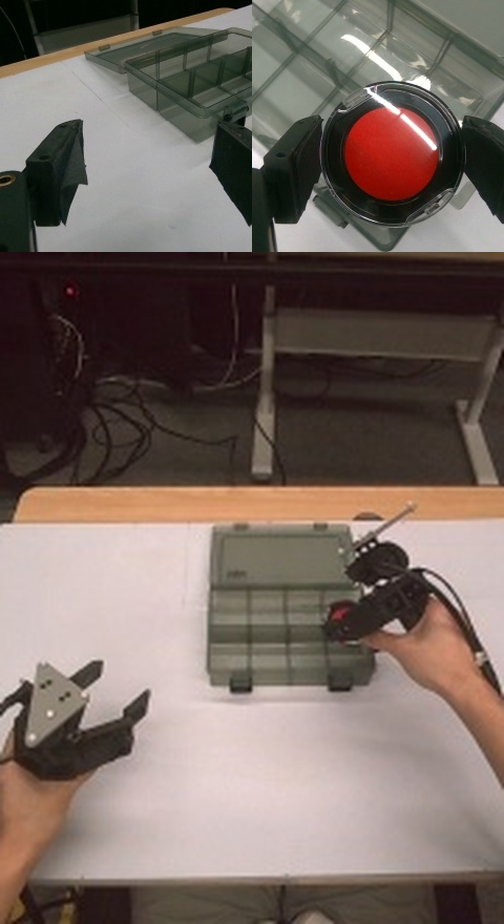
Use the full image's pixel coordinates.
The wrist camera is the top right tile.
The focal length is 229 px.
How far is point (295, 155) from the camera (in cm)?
7.0
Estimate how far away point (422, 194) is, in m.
0.085
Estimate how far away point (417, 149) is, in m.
0.085
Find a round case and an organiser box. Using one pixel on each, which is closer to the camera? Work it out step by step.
Round case: at (392, 153), depth ≈ 8.5 cm
Organiser box: at (308, 67), depth ≈ 18.6 cm
Comparison: 8.5 < 18.6
Closer to the camera: round case
